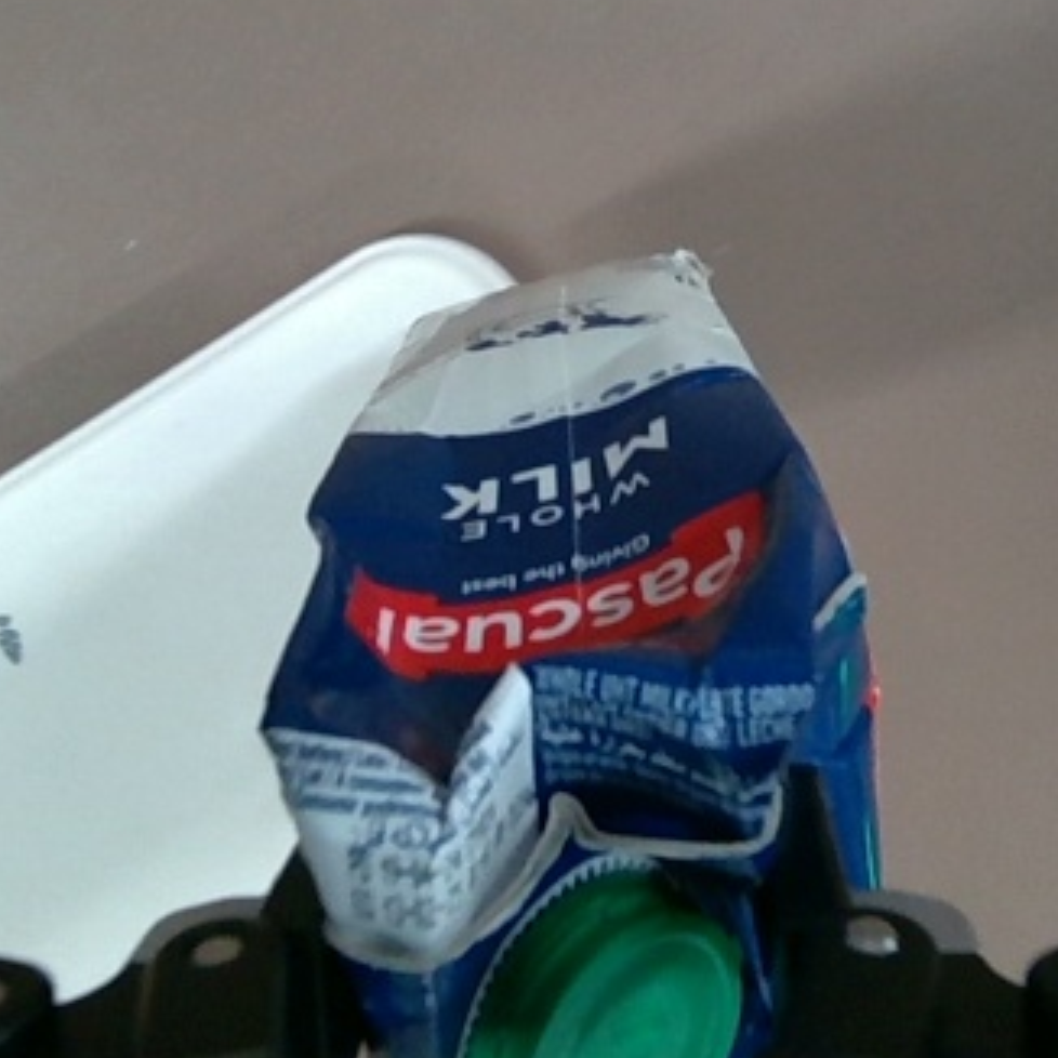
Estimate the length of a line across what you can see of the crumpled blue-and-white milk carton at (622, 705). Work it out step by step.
True size ~ 5.8 cm
Endpoints: (285, 801), (863, 638)
Size in the image = sqrt((863 - 285)**2 + (801 - 638)**2) = 601 px
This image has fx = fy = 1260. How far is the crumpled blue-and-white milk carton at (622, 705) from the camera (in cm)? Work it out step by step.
Depth = focal length * true size / size in the image = 1260 * 5.8 / 601 = 12.2 cm
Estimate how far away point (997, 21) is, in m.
0.37
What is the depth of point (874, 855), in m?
0.16
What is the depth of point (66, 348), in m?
0.37
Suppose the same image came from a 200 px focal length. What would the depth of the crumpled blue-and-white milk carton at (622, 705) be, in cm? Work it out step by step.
Depth = focal length * true size / size in the image = 200 * 5.8 / 601 = 1.9 cm
